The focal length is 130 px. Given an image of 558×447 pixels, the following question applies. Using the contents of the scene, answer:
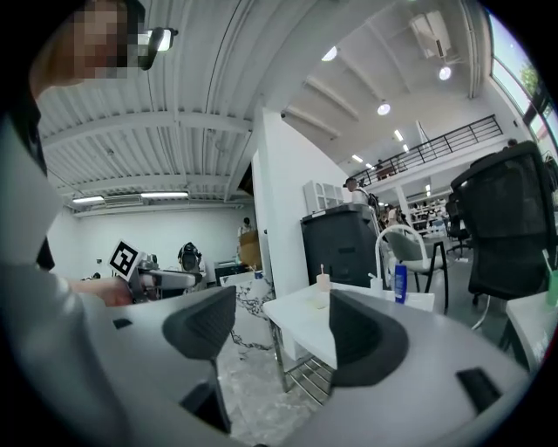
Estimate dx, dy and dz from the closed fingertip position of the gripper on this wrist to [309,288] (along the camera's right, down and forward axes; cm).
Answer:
(19.8, 37.7, 71.4)

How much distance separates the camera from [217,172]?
9.093ft

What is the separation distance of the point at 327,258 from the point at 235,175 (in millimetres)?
2484

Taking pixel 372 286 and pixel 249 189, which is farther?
pixel 249 189

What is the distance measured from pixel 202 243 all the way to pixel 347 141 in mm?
7527

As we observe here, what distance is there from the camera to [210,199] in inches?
155.10

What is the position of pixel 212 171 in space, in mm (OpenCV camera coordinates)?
(-1561, -1210, 2687)

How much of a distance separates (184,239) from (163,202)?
139.2 centimetres

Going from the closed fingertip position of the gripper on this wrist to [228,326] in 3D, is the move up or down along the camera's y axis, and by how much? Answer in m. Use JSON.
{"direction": "down", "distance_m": 0.019}

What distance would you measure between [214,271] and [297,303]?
380.2 centimetres

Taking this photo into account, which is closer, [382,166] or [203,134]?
[203,134]

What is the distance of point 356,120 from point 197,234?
8171mm

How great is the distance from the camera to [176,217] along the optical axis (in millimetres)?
3408

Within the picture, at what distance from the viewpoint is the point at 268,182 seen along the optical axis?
44.33 inches

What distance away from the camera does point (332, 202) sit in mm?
2505

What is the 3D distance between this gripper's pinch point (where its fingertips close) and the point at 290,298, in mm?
729

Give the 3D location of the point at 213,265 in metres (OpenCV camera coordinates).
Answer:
(-2.059, 1.264, 3.660)

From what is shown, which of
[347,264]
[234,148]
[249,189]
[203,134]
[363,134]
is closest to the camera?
[347,264]

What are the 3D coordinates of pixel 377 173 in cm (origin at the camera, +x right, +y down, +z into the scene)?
(453.4, -238.4, 507.0)

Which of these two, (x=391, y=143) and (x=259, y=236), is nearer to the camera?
(x=259, y=236)

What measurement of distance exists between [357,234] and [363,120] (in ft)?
22.546

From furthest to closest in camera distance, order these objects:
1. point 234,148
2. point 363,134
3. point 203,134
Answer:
point 363,134
point 234,148
point 203,134

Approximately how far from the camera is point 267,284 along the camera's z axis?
118.8 cm

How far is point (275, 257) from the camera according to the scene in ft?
3.613

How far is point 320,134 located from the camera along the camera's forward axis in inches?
217.12

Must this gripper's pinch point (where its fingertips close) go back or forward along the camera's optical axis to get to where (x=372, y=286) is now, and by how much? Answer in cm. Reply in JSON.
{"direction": "forward", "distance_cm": 39.8}

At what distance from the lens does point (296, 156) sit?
2.619 metres
